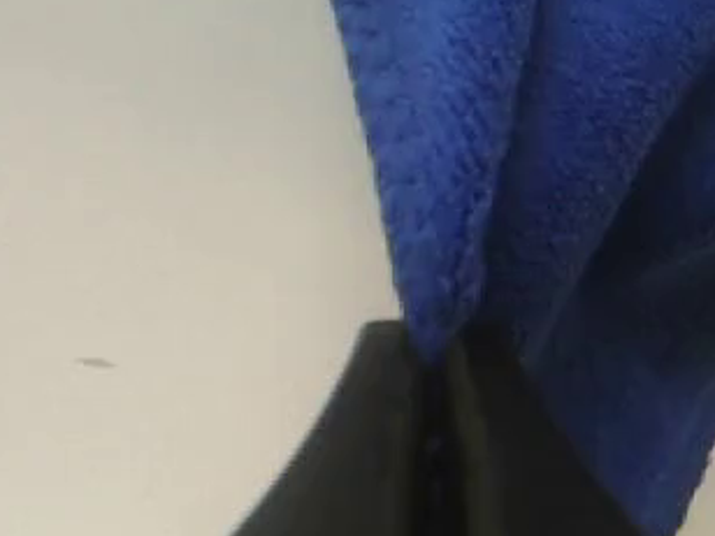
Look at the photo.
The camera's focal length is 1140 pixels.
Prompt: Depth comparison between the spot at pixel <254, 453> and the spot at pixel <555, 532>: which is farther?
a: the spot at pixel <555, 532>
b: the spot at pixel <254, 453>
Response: b: the spot at pixel <254, 453>

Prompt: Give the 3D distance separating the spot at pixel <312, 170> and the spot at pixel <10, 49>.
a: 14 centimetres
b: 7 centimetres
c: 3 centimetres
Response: b: 7 centimetres

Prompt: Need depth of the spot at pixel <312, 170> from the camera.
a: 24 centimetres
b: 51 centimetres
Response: a: 24 centimetres

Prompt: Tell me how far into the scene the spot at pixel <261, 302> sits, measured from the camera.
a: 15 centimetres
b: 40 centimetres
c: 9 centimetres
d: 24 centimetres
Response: d: 24 centimetres

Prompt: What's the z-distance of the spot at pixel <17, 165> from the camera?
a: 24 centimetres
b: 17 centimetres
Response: a: 24 centimetres

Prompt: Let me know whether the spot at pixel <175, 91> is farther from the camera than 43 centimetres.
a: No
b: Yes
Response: a: No

